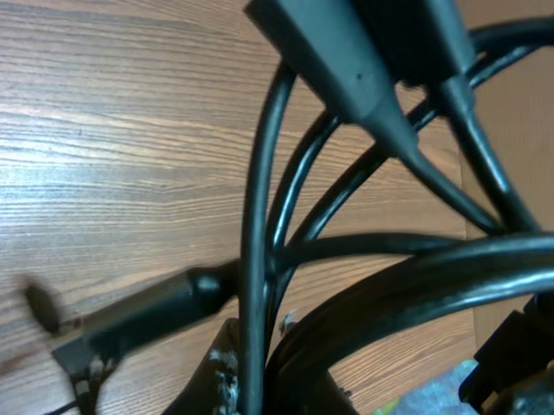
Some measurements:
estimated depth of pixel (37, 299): 32.7 centimetres
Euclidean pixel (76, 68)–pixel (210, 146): 15.6 centimetres
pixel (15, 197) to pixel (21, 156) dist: 3.7 centimetres
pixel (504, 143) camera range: 74.2 centimetres
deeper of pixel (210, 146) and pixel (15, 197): Pixel (210, 146)
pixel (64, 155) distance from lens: 34.8 centimetres
